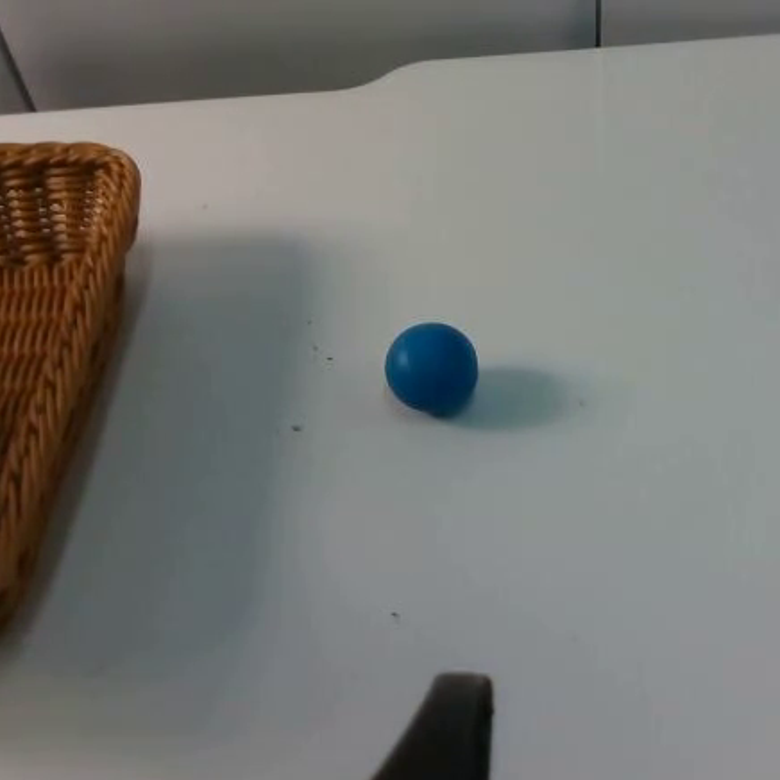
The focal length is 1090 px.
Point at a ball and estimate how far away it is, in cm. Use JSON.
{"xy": [432, 369], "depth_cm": 49.3}
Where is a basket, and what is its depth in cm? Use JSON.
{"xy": [36, 324], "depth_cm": 55.4}
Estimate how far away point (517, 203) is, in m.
0.632
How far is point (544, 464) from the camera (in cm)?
50.2
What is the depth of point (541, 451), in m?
0.507
